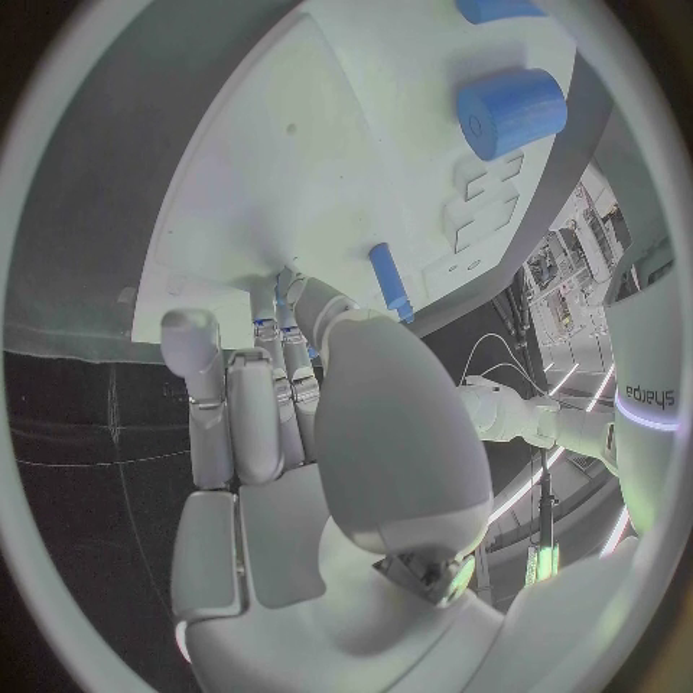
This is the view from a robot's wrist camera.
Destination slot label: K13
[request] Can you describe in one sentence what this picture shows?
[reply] A grey robotic hand reaches towards a pale board with blue cylindrical pieces on it, with part of a robot and a cluttered room in the background.
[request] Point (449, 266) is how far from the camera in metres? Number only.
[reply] 0.224
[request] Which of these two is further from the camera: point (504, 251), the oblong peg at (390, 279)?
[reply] point (504, 251)
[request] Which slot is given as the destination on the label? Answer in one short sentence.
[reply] The destination slot is K13.
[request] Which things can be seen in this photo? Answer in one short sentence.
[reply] There is a robotic hand, a pale board, some cylindrical pieces, part of a robot's body and some light strips.
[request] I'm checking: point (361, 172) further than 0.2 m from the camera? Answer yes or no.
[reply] no
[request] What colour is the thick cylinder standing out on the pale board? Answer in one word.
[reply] Blue
